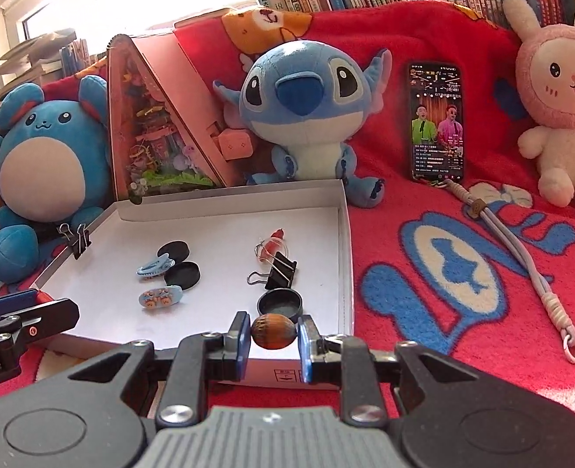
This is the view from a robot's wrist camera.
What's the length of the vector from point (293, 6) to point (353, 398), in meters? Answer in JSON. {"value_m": 0.503}
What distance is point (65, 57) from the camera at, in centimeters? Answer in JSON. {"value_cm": 38.4}
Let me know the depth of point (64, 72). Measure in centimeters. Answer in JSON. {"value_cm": 39.8}
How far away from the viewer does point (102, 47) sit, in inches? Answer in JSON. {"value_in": 16.1}
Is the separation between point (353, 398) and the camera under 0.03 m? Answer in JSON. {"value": false}
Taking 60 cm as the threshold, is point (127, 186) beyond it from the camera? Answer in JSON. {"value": false}
